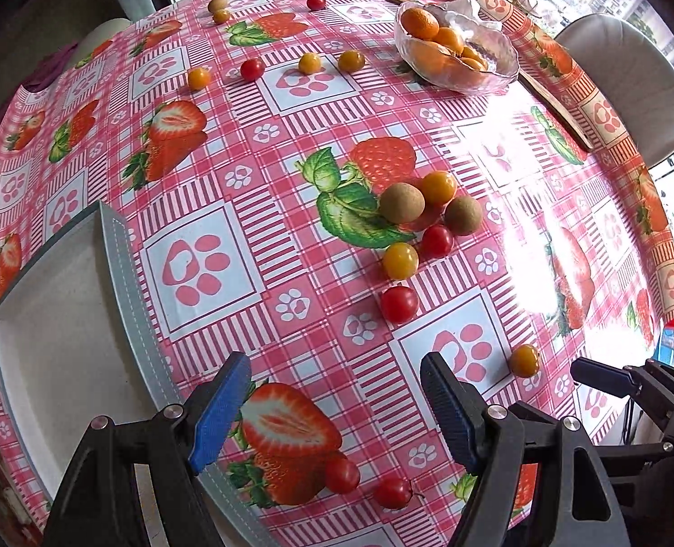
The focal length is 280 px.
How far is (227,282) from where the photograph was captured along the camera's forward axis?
159mm

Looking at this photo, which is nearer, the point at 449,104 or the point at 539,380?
the point at 539,380

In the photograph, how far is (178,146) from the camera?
0.575 feet

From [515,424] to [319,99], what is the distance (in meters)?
0.233

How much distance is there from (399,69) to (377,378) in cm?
25.9

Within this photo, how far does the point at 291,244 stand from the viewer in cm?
16.5

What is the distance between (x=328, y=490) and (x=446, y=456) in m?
0.079

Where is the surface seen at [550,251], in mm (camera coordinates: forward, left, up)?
(177, -173, 19)

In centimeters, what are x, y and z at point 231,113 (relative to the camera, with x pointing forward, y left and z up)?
(18.4, 8.4, 12.8)

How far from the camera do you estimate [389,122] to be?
0.619 ft

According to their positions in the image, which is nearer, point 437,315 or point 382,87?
point 437,315

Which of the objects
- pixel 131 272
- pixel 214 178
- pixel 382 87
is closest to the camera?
pixel 131 272

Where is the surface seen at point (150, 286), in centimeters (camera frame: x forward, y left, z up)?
(15.5, 12.4, -0.8)

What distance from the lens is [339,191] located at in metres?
0.174

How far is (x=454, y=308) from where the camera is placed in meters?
0.164

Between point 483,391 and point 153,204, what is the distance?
26.2cm

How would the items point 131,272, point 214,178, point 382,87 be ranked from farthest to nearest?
point 382,87, point 214,178, point 131,272

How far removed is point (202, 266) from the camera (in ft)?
0.522

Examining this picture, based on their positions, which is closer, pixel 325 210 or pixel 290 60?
pixel 325 210

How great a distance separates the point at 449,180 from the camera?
15.8 centimetres

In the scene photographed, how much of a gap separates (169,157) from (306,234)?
0.422 feet

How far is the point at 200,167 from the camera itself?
0.173 m

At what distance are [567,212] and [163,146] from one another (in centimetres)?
35.2
